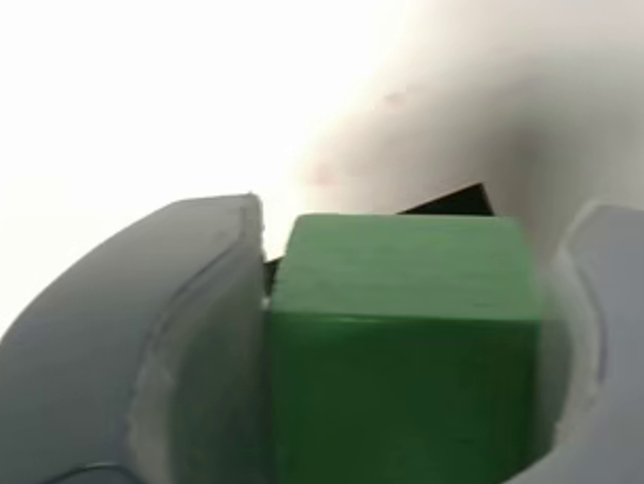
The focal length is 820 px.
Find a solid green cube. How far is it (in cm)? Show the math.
Position in the image: (400, 314)
Edges: (270, 368), (535, 368)
Size in pixels = 535 − 270 = 265 px
Actual size ≈ 3.7 cm
Depth = focal length × actual size ÷ size in pixels = 820 × 3.7 ÷ 265 = 11.4 cm
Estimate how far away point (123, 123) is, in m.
0.29
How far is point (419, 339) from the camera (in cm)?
11.3
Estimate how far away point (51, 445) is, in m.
0.08
